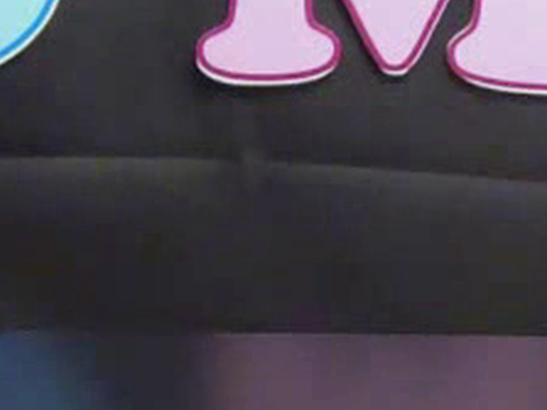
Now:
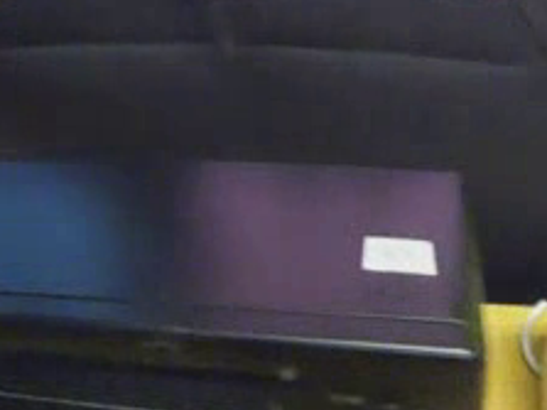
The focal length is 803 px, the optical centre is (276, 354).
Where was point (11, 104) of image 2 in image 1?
out of view
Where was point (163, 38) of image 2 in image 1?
[164, 150]
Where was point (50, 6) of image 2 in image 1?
[21, 104]
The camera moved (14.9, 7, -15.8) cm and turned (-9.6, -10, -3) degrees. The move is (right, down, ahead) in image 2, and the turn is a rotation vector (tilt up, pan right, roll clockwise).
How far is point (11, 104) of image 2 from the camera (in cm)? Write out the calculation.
Same point in image 1: out of view, so can't triangulate
Estimated depth ≈ 81.3 cm
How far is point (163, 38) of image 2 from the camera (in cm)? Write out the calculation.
Same point in image 1: (164, 150)
Lens distortion: too large to triangulate
Estimated depth ≈ 75.8 cm
